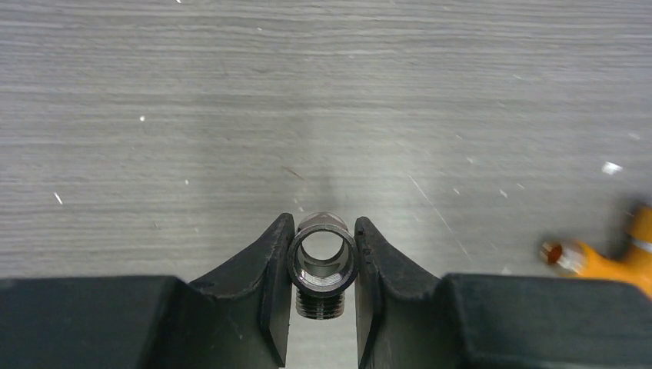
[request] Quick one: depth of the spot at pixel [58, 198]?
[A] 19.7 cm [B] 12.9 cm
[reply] A
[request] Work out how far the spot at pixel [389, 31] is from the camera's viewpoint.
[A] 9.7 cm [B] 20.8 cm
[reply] B
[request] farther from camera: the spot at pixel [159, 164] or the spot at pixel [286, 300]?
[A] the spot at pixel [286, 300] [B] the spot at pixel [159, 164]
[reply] B
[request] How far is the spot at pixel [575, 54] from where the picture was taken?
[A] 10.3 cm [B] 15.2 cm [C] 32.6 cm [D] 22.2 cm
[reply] D
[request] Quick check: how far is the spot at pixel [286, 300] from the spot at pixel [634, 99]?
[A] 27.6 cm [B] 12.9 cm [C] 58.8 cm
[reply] A
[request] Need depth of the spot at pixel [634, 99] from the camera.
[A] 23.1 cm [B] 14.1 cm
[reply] A
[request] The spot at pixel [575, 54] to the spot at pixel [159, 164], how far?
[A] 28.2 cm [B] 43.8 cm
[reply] A
